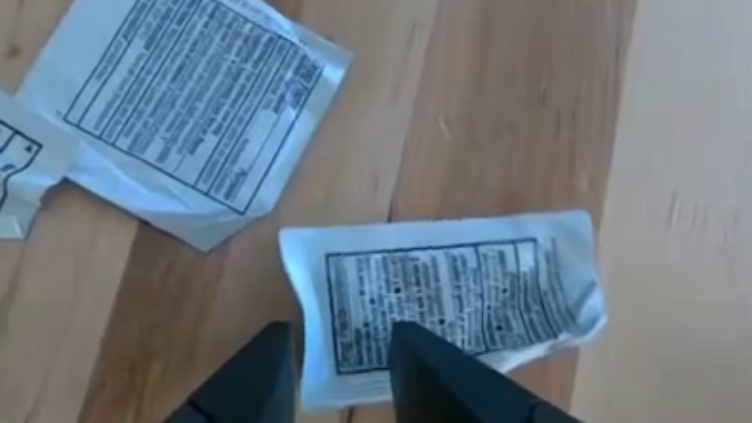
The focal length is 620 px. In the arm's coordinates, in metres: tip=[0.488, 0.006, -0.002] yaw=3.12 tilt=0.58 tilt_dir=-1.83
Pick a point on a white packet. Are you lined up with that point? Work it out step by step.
White packet: at (455, 300)
Where the gripper would land: (348, 343)
Error right in the image: about 0.021 m
Error up in the image: about 0.008 m
Image right, in the arm's axes = (cos(yaw), sin(yaw)) = (cos(3.12), sin(3.12)) = (-1.000, 0.022)
Image up, in the arm's axes = (-sin(yaw), cos(yaw)) = (-0.022, -1.000)
Move = error right * image right + error up * image up = 0.021 * (-1.000, 0.022) + 0.008 * (-0.022, -1.000) = (-0.021, -0.008) m
Goal = tip + move = (0.488, 0.006) + (-0.021, -0.008) = (0.467, -0.002) m
Length of the move = sqrt((-0.021)^2 + (-0.008)^2) = 0.022 m
Lined up (within 0.02 m)? 0.022 >= 0.02, so no
